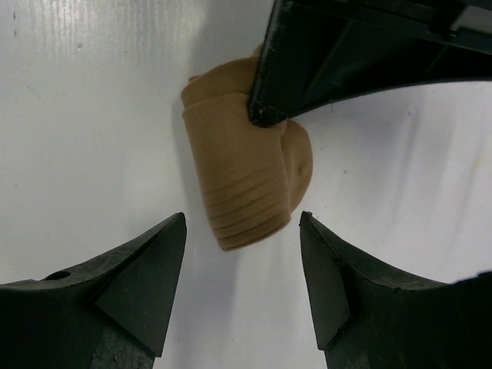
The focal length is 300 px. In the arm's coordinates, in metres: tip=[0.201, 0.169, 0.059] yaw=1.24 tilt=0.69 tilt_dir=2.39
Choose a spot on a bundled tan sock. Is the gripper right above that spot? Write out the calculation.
Bundled tan sock: at (255, 171)
Going straight down, the gripper lands at: (238, 216)
Offset right in the picture ≈ 0.009 m
Offset up in the picture ≈ 0.022 m
Picture right, in the arm's axes = (cos(yaw), sin(yaw)) = (cos(1.24), sin(1.24)) = (0.325, 0.946)
Picture up, in the arm's axes = (-sin(yaw), cos(yaw)) = (-0.946, 0.325)
Move = offset right · picture right + offset up · picture up = 0.009 · (0.325, 0.946) + 0.022 · (-0.946, 0.325) = (-0.018, 0.016) m
Target = tip + move = (0.201, 0.169) + (-0.018, 0.016) = (0.183, 0.185) m
Distance to move = √((-0.018)² + 0.016²) = 0.024 m
Lined up (within 0.02 m)? 0.024 ≥ 0.02, so no
